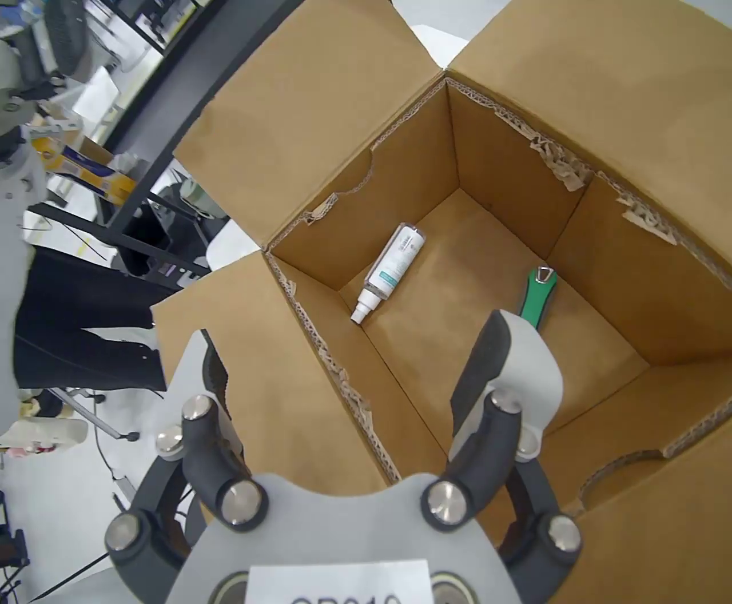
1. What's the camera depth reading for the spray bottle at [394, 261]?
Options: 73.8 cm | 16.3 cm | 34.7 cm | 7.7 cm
34.7 cm
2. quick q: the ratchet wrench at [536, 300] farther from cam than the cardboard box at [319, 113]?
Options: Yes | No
Yes
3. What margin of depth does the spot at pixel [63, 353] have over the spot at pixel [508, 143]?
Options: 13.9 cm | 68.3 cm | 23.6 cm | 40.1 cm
40.1 cm
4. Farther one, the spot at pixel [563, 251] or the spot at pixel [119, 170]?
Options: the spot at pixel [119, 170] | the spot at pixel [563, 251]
the spot at pixel [119, 170]
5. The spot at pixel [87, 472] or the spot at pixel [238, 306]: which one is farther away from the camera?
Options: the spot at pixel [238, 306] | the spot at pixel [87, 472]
the spot at pixel [87, 472]
